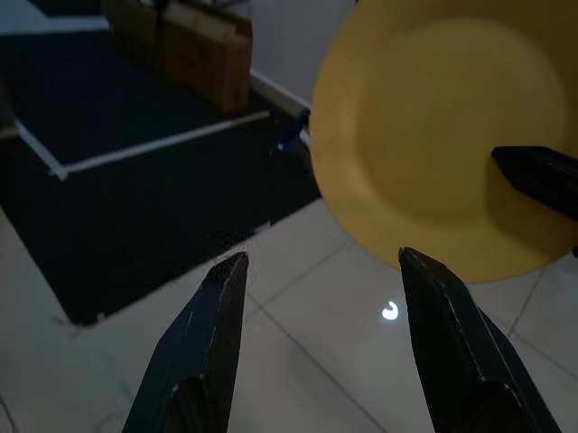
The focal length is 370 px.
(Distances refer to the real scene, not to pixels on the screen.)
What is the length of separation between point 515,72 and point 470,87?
0.88 inches

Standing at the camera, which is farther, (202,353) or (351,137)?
(351,137)

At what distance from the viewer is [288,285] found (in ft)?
3.26

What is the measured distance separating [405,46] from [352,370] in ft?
2.66

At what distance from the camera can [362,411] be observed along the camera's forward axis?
0.83m

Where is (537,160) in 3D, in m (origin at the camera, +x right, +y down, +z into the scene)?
(0.128, -0.029, 0.192)

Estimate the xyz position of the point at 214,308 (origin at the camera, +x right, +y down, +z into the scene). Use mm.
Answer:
(-17, 20, 80)

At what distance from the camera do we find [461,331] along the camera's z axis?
0.07 meters

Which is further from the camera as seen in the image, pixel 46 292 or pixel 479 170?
pixel 46 292

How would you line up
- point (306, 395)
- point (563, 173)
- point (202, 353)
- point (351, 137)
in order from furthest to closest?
point (306, 395) → point (351, 137) → point (563, 173) → point (202, 353)

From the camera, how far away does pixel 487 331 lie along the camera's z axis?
0.07 metres

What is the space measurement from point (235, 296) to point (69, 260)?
1.01 metres

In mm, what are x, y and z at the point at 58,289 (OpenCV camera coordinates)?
(-563, 178, 881)

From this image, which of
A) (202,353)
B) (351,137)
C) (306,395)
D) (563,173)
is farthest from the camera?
(306,395)

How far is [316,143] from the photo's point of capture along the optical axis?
286mm

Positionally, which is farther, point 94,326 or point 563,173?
point 94,326

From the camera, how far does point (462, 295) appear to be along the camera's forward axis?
80 mm

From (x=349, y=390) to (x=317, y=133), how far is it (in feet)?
2.44

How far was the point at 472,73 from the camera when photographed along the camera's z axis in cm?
20.8

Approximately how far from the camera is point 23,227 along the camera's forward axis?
0.97 m

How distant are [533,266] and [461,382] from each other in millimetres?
167

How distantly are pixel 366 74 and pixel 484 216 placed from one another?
120 mm

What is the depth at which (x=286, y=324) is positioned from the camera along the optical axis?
0.92 m
